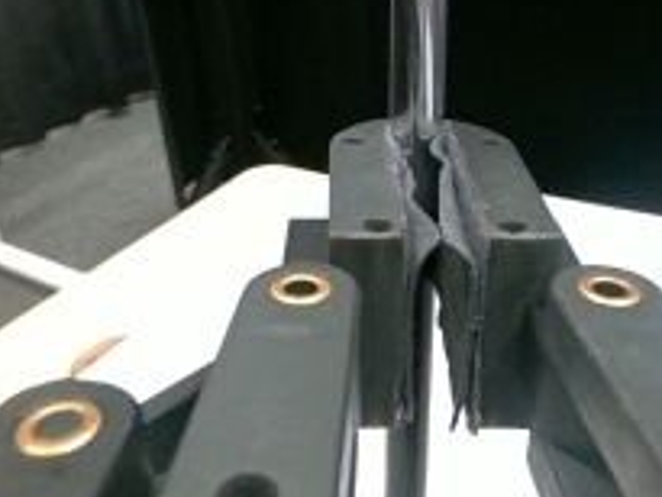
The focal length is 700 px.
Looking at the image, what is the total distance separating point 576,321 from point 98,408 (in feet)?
0.152

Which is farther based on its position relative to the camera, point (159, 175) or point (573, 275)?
point (159, 175)

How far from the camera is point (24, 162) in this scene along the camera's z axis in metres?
2.270

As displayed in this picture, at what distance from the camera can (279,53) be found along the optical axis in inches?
48.71

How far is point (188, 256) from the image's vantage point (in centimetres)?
49.0

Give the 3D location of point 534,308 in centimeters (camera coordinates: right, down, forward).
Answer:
(2.4, 0.7, 8.2)

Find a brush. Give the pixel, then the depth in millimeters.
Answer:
(418, 17), 105 millimeters

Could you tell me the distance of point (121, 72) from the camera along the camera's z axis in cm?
254.2

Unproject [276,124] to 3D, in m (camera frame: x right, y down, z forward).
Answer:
(-0.102, -0.235, 1.314)

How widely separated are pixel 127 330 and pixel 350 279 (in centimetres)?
36.6

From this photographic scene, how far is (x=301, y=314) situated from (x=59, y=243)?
1854 mm

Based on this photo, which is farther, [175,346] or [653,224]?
[653,224]

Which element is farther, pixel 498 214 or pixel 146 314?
pixel 146 314

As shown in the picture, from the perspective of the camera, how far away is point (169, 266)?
0.480 m

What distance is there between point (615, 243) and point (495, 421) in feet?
1.249

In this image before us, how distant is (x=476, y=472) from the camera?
0.957 feet

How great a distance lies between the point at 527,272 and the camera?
8.2 centimetres

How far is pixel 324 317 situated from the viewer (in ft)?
0.237
